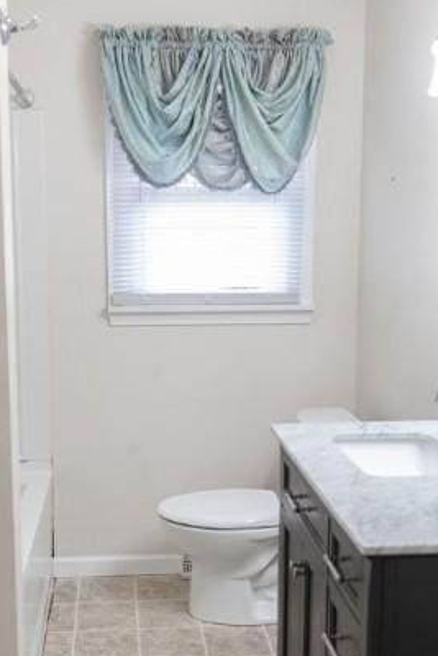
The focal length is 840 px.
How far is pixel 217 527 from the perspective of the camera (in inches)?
114

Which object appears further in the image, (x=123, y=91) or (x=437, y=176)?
(x=123, y=91)

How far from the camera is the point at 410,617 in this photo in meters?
1.52

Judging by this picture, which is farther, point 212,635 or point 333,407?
point 333,407

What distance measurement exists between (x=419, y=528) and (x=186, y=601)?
1980mm

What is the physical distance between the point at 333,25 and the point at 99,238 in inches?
50.4

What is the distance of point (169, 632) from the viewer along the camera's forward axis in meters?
3.06

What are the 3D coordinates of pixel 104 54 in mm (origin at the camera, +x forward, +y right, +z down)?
(3266, -444, -1051)

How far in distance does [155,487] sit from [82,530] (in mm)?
357

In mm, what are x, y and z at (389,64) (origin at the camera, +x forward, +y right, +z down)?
(3177, 631, -974)

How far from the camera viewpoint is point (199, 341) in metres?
3.53

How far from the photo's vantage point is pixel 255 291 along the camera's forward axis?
11.6 ft

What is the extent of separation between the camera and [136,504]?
355 cm

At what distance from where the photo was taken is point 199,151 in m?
3.34

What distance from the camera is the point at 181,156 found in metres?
3.32

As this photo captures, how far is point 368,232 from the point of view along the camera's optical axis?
3.46 metres

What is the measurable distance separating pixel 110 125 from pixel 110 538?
172 cm

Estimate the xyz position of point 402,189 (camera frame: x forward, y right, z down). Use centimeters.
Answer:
(303, 65, -49)

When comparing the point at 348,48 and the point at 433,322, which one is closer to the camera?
the point at 433,322

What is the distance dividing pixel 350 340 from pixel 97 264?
112 cm

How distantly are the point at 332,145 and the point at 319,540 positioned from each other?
2057mm
